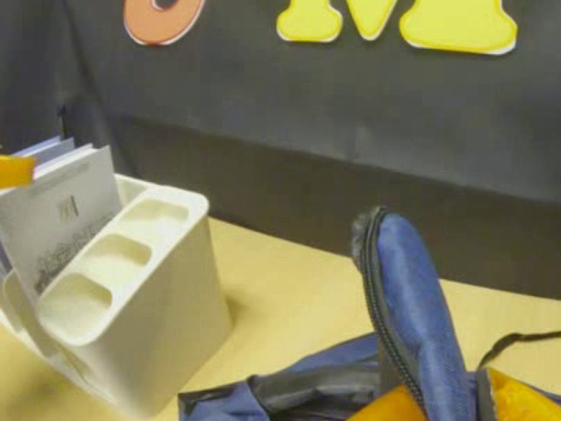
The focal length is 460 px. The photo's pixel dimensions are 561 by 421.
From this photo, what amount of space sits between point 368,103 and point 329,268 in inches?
11.01

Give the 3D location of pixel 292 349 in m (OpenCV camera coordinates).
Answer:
(0.004, 0.185, 0.528)

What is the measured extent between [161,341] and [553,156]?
1.581 feet

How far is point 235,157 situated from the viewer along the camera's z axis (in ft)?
2.493

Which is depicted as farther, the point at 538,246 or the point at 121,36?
the point at 121,36

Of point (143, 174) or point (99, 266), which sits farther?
point (143, 174)

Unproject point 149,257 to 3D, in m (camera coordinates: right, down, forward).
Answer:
(-0.142, 0.053, 0.461)

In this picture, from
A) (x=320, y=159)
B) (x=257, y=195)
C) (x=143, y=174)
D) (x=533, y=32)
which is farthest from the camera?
(x=143, y=174)

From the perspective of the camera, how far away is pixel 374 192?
0.607 metres

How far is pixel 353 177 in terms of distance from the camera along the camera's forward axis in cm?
61.8

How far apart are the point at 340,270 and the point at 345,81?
0.308 metres

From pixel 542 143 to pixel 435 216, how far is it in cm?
17.8

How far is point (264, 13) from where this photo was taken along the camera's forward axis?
0.635 meters

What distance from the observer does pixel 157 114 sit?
0.864m

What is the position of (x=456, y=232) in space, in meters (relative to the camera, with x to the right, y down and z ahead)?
(0.227, 0.033, 0.560)

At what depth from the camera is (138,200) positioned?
0.531m

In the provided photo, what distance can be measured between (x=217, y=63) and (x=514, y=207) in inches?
21.06

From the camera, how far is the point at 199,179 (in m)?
0.854

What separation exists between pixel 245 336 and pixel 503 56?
0.492m

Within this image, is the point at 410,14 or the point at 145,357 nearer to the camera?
the point at 145,357

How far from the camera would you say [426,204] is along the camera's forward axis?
1.855ft

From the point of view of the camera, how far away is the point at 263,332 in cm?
56.2

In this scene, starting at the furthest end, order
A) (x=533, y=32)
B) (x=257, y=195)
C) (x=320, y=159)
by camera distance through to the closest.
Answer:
(x=257, y=195) > (x=320, y=159) > (x=533, y=32)
